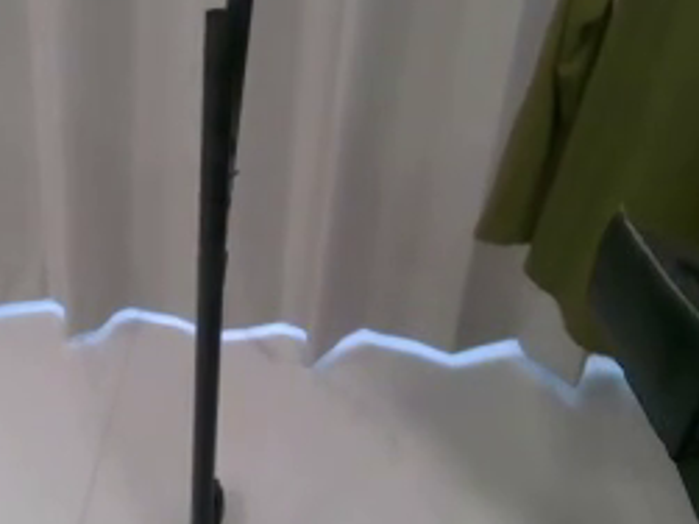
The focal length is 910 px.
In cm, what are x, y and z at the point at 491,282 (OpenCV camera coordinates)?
(22.8, 3.6, 158.6)

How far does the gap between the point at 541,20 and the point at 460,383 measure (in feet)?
1.956

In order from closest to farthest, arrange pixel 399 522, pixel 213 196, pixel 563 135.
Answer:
pixel 213 196 < pixel 563 135 < pixel 399 522

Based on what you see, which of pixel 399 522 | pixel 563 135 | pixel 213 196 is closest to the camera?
pixel 213 196

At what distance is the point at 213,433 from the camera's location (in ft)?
3.042

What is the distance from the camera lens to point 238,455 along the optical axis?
53.10 inches

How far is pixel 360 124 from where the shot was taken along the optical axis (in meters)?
1.407

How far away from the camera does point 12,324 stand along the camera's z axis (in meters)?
1.497

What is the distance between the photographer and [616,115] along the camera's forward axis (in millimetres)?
880

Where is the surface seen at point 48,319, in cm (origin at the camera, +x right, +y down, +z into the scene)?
(-52.7, 10.1, 152.6)

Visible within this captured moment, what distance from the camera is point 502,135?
1408mm

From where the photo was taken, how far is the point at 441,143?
1.453 m

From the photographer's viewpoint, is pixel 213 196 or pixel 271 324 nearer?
pixel 213 196

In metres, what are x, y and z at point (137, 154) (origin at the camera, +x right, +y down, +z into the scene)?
(-0.347, -0.176, 1.453)

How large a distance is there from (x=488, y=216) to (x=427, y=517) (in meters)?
0.504

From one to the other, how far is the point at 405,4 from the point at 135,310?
0.694m

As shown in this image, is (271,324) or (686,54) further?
(271,324)

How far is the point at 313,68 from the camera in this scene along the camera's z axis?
138.2 cm

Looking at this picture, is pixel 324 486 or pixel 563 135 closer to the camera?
pixel 563 135

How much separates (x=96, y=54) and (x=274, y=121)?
0.964 ft

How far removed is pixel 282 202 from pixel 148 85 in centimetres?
29.1

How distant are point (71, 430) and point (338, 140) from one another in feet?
1.973

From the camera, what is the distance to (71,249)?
4.747 feet
